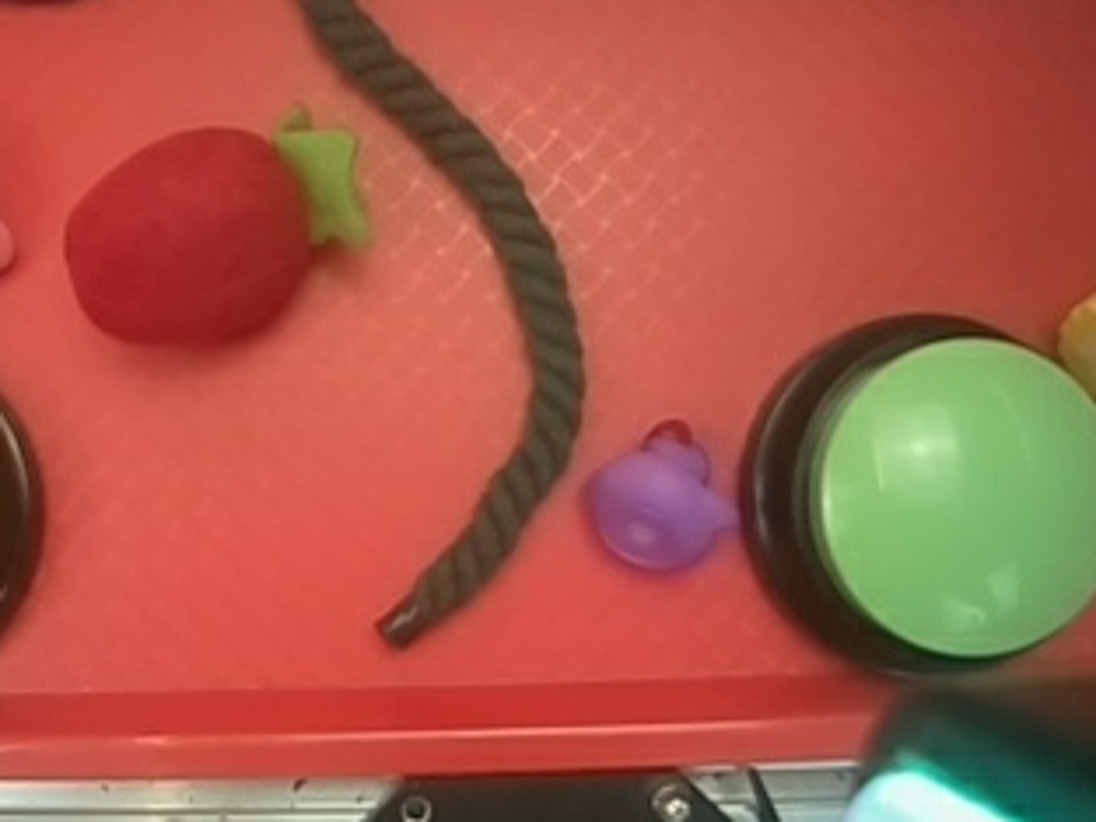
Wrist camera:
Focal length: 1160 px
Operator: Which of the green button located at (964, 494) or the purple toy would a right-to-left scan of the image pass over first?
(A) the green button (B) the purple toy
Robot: A
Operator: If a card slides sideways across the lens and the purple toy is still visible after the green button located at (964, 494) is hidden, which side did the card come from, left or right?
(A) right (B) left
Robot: A
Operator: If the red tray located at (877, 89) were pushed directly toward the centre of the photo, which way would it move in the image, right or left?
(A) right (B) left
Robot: B
